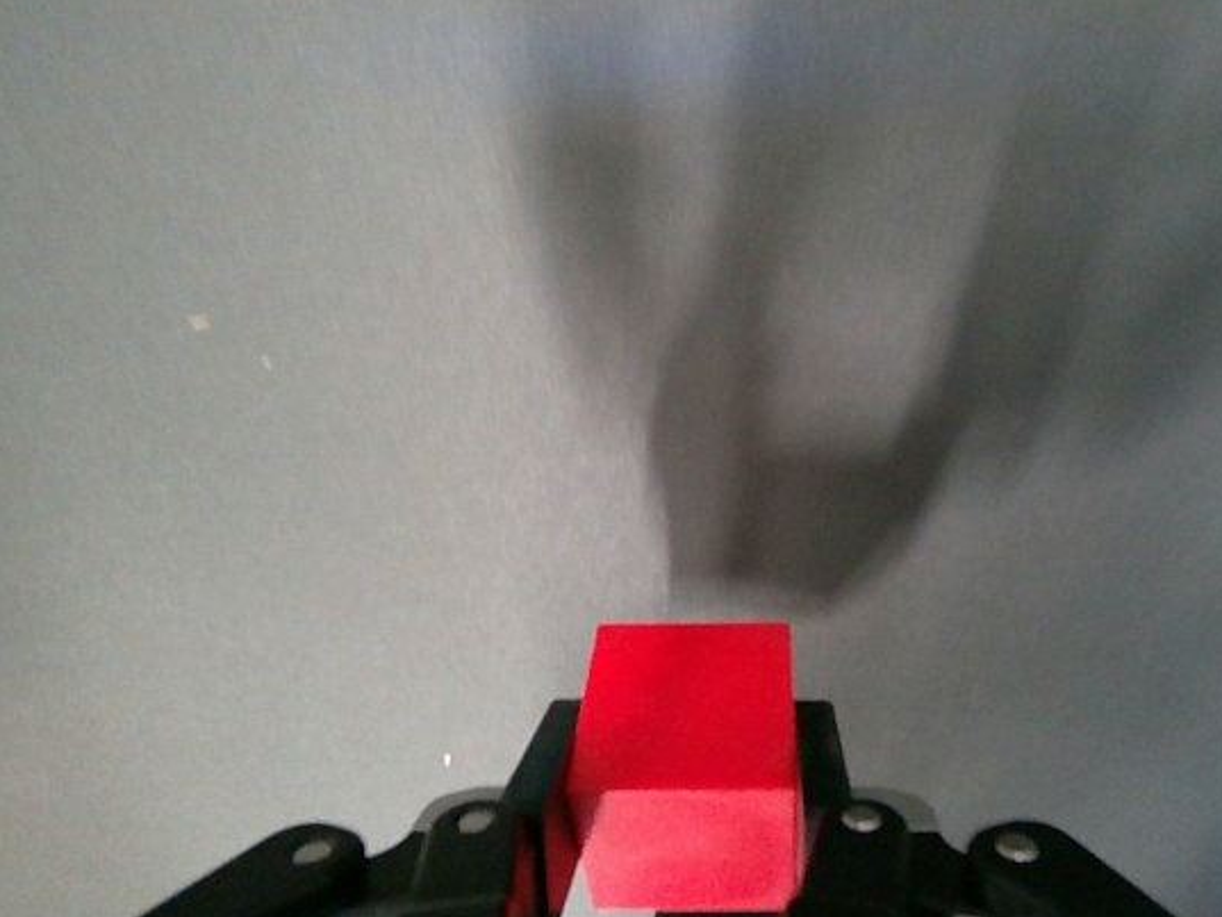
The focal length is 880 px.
How much is the width of the red cube? Answer in metres. A rough figure will do.
0.03

At what distance from the camera does the red cube appear? Answer in metres. A rough figure will do.
0.13

